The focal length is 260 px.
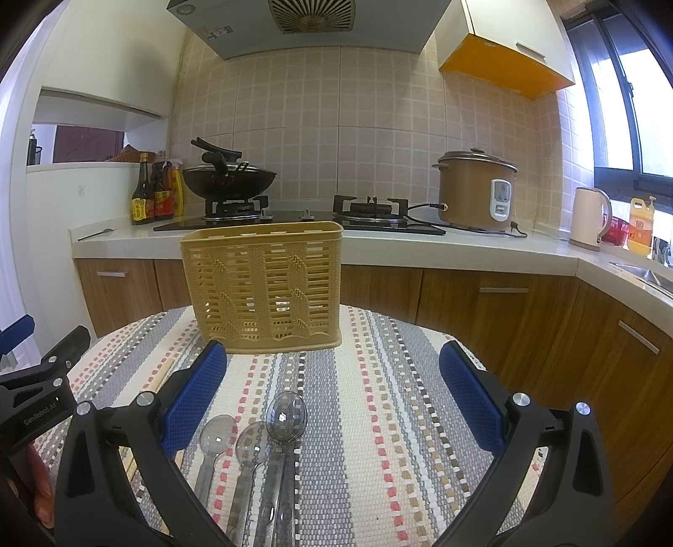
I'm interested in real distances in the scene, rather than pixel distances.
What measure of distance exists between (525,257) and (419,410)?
438 mm

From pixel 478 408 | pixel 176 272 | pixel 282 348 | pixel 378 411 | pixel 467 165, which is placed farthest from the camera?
pixel 467 165

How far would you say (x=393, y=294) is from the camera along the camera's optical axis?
1.663ft

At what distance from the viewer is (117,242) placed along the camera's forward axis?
1.572ft

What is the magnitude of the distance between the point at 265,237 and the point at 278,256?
0.02 m

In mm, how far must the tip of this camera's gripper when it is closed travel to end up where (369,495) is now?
126

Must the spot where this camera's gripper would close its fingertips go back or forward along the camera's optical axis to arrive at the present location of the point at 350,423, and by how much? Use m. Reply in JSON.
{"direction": "forward", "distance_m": 0.076}

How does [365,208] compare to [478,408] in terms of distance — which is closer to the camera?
[478,408]

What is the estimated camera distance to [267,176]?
2.365 ft

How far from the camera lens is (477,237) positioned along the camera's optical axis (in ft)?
1.83

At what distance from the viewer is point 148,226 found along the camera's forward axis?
68.9 cm

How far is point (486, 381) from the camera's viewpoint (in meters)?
0.07

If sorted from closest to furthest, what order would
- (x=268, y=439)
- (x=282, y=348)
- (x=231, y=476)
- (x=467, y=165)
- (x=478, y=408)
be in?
(x=478, y=408) < (x=231, y=476) < (x=268, y=439) < (x=282, y=348) < (x=467, y=165)

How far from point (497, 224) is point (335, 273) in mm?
633

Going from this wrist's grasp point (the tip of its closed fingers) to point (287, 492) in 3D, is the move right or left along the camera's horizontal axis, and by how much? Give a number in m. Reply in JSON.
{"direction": "left", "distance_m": 0.036}

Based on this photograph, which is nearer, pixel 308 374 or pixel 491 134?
pixel 308 374

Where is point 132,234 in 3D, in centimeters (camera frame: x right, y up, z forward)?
(-55.4, 10.8, 54.3)

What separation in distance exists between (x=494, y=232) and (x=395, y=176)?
18.50 inches

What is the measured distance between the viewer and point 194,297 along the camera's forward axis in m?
0.28

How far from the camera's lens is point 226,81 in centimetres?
85.7

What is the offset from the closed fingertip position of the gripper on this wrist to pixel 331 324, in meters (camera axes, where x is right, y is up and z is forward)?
(-0.005, -0.025, 0.182)

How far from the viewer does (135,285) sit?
52.6cm

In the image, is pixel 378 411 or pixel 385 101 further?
pixel 385 101

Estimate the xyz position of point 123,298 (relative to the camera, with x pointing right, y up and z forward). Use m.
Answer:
(-0.585, -0.070, 0.539)

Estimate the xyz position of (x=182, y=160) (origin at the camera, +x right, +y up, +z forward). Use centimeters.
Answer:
(-71.0, 52.9, 97.3)

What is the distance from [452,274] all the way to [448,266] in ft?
0.12

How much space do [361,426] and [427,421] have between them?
2.41 inches
